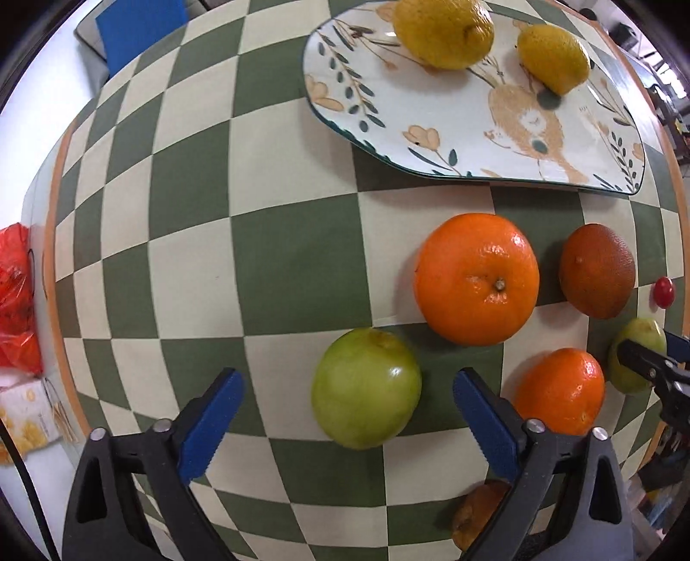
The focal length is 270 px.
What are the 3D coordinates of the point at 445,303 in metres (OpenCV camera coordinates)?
(0.039, 0.004, 0.102)

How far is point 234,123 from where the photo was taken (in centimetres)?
14.4

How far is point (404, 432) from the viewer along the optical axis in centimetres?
15.1

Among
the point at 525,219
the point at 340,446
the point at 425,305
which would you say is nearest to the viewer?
the point at 425,305

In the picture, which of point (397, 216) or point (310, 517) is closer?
point (397, 216)

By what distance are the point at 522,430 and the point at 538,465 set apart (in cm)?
1.8

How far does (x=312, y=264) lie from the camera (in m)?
0.147

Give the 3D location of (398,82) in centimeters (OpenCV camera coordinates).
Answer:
(3.2, -13.1, 12.4)

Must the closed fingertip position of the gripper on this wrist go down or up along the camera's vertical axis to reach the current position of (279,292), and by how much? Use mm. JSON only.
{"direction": "up", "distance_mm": 35}

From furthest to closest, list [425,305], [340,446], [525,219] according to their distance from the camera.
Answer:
[340,446], [525,219], [425,305]

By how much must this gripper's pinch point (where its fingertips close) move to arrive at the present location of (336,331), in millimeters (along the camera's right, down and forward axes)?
(-6, -13, 18)

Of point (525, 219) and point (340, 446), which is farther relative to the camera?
point (340, 446)

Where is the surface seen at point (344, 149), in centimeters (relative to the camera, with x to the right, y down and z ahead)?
(-0.2, -8.4, 13.9)

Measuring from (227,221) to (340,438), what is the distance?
0.456 ft

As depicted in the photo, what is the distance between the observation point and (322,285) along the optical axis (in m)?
0.147

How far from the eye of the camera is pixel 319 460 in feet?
0.521

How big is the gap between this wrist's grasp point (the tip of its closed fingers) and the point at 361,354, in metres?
0.024

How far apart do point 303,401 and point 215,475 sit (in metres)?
0.131

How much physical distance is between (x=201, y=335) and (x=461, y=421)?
0.598 ft

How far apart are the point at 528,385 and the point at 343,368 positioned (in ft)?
0.358

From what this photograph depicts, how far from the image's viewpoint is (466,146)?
0.122m

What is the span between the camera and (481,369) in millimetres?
142

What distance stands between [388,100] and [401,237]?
0.280 feet

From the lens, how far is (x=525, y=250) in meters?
0.092

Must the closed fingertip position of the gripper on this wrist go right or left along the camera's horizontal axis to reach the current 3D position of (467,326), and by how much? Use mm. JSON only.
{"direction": "right", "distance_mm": 50}

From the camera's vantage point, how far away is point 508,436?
0.201ft

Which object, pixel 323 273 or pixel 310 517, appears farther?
pixel 310 517
